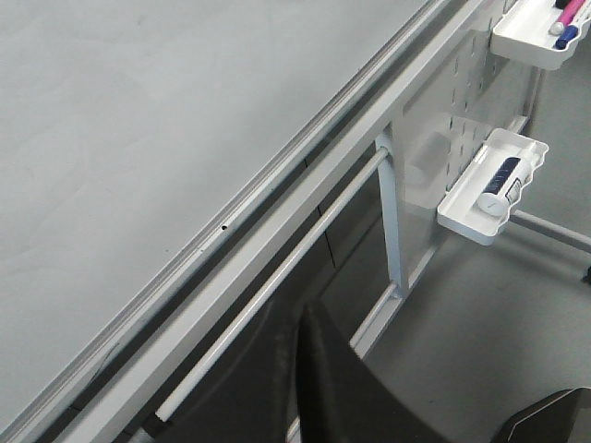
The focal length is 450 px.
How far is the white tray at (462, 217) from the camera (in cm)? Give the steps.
Real size ≈ 9.0 cm
Opposite edges: (465, 168), (520, 201)
Size in the image = √((520 - 465)² + (201 - 168)²) = 64 px
Distance from the camera = focal length × real size / size in the image = 450 × 9.0 / 64 = 63.3 cm
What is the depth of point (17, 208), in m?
0.178
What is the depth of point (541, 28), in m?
0.540
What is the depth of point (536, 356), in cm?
92.9
